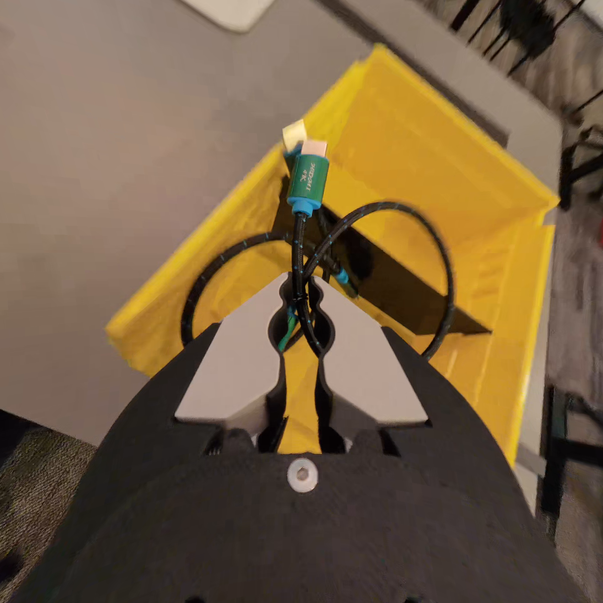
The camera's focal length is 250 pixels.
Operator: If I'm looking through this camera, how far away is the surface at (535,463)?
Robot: Maybe 270 millimetres.
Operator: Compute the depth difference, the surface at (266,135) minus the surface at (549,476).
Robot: Around -846 millimetres, I think.
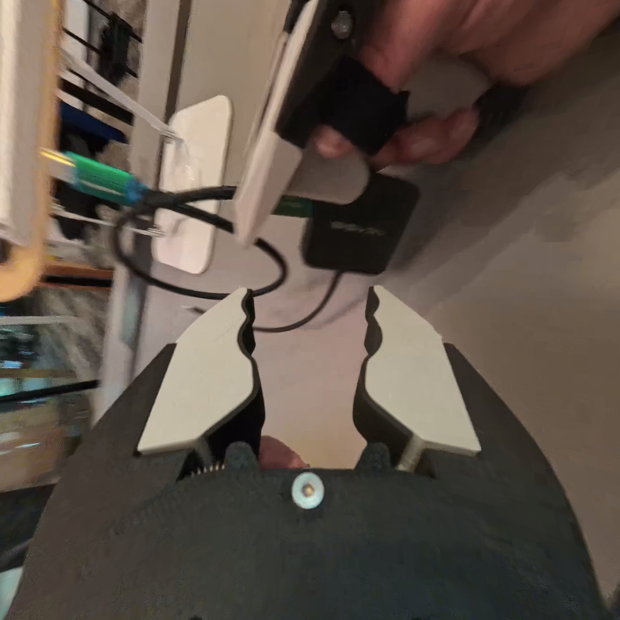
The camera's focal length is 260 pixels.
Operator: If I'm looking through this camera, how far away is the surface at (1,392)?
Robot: Maybe 4358 millimetres.
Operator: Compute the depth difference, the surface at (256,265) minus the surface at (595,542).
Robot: Around 159 millimetres, I think.
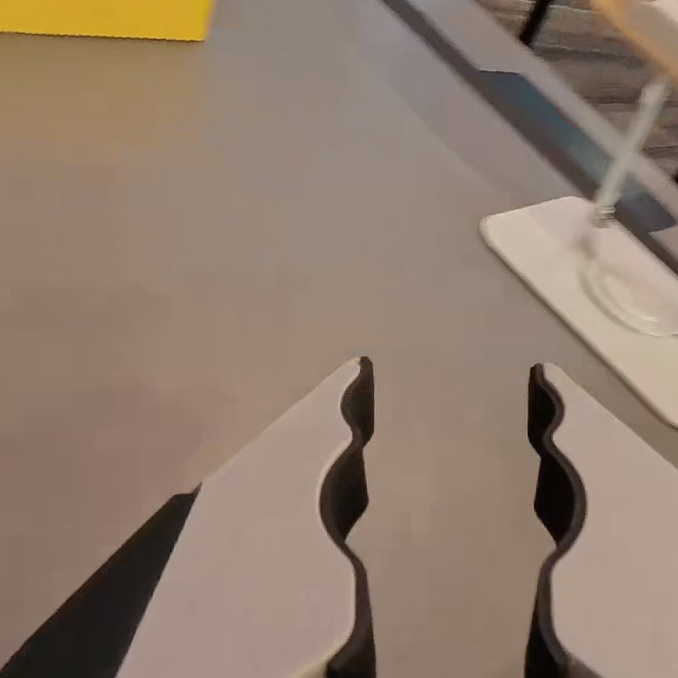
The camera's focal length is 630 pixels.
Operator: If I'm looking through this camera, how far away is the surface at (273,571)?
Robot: Maybe 79 millimetres.
